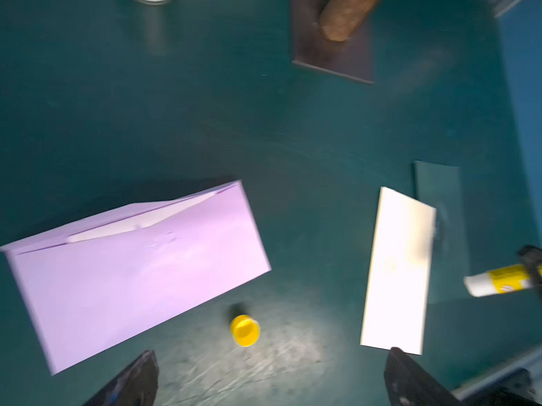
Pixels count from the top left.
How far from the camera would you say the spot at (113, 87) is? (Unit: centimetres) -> Approximately 25.3 cm.
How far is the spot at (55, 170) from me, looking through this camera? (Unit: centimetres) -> Approximately 22.4 cm.
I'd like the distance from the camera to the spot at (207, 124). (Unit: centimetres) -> Approximately 28.0 cm.
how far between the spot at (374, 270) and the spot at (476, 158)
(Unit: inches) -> Approximately 12.9 in.
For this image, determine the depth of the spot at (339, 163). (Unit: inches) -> Approximately 13.3 in.
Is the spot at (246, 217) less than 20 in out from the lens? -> Yes.
